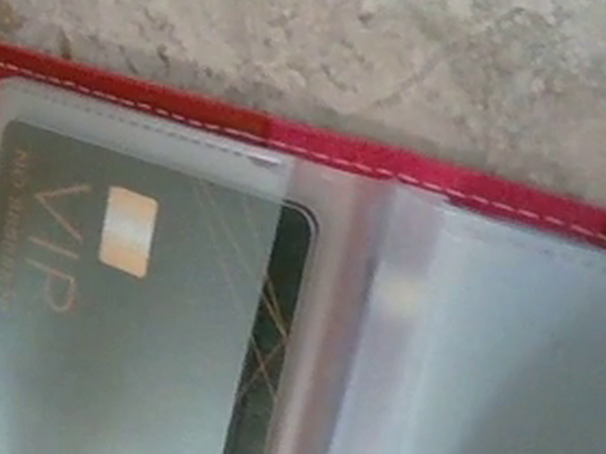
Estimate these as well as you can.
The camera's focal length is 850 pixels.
what depth is the point at column 381, row 81 at

Approximately 4.1 inches

Is it the point at column 589, row 190 or the point at column 183, row 155 that's closer to the camera?

The point at column 589, row 190

Depth-wise, how much farther is the point at column 9, row 374 than the point at column 192, row 94?

Approximately 0.8 inches

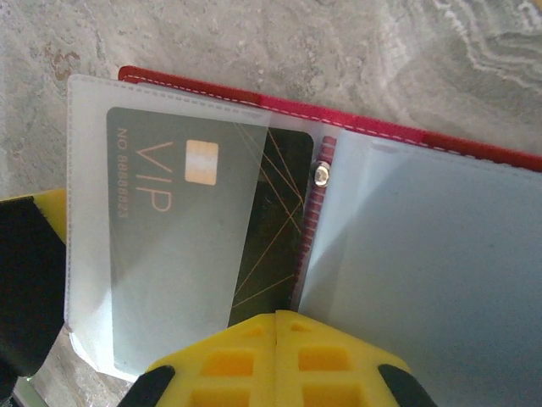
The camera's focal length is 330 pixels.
what depth is the point at column 257, row 229 at

Approximately 3.5 inches

Is it the point at column 63, row 221 or the point at column 373, row 264 that's closer to the camera?

The point at column 373, row 264

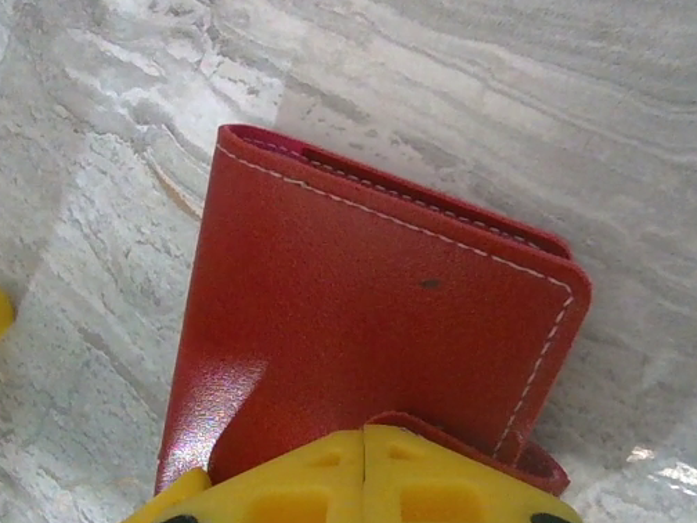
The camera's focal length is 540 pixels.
what depth is the point at column 11, row 259 at

Approximately 6.7 inches

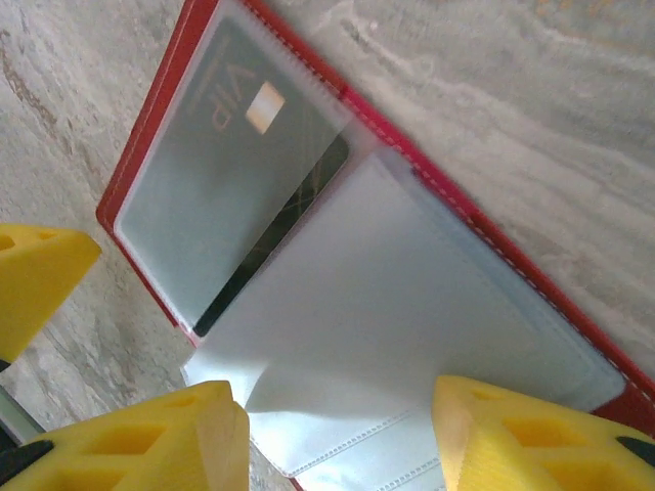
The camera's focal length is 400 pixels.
what depth is the point at column 549, row 312 at

Approximately 3.3 inches

